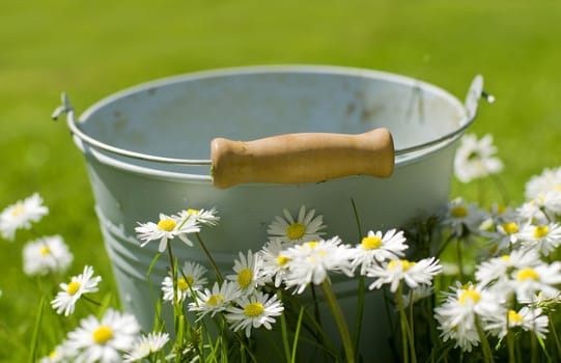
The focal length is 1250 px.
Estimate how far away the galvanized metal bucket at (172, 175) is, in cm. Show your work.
Edges: (99, 223), (483, 79)
Real span ≈ 16.0 cm
Span in pixels = sqrt((483 - 99)^2 + (223 - 79)^2) = 410 px
Depth = focal length * real span / span in pixels = 1250 * 16.0 / 410 = 48.8 cm
